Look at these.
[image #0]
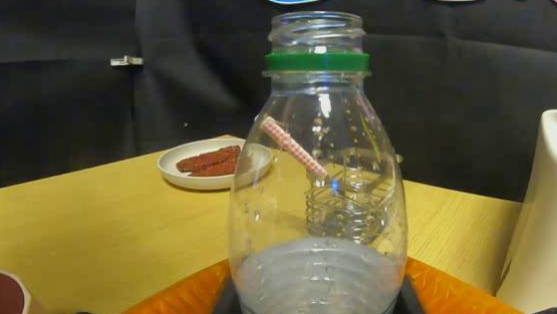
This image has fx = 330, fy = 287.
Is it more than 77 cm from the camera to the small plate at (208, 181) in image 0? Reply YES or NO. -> NO
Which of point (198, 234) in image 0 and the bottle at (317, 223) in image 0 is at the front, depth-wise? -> The nearer one is the bottle at (317, 223) in image 0.
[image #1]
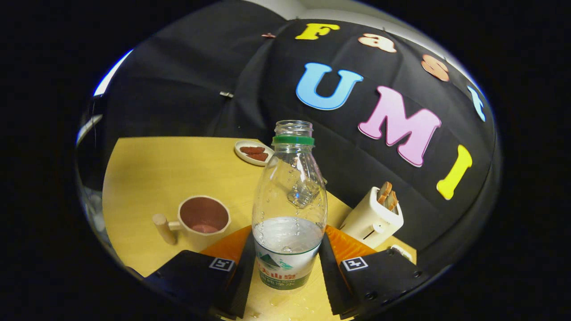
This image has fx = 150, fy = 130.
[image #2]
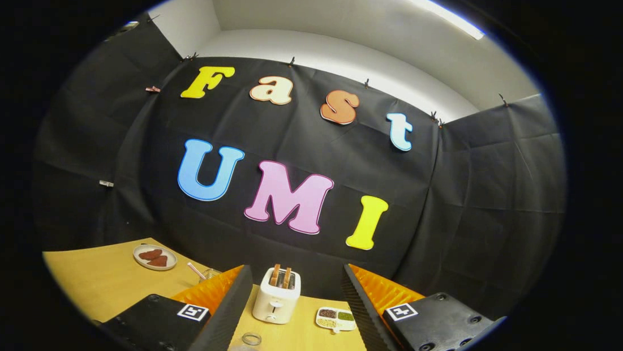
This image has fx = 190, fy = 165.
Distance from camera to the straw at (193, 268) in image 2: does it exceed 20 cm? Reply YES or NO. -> YES
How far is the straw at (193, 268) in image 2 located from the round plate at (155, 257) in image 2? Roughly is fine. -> It's about 29 cm.
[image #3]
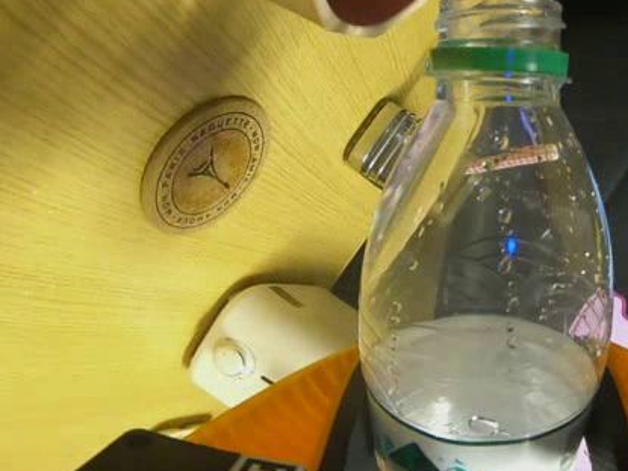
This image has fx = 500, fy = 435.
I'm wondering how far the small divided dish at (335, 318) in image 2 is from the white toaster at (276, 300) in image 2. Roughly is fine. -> Just about 28 cm.
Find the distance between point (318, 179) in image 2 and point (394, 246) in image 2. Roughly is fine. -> roughly 55 cm
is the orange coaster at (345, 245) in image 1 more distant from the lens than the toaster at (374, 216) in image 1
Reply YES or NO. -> NO
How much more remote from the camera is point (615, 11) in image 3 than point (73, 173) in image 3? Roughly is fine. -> Estimated 39 cm.
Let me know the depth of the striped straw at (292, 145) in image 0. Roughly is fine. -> Estimated at 9 cm.
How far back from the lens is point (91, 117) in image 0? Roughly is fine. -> Somewhere near 95 cm.
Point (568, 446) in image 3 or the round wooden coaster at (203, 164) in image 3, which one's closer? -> Point (568, 446) in image 3, by the look of it.
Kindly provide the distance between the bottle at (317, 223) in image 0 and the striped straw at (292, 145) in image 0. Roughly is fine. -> Roughly 3 cm.
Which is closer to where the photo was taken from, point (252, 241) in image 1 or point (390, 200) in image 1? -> Point (252, 241) in image 1 is nearer the lens.
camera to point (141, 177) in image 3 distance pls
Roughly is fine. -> About 24 cm from the camera.
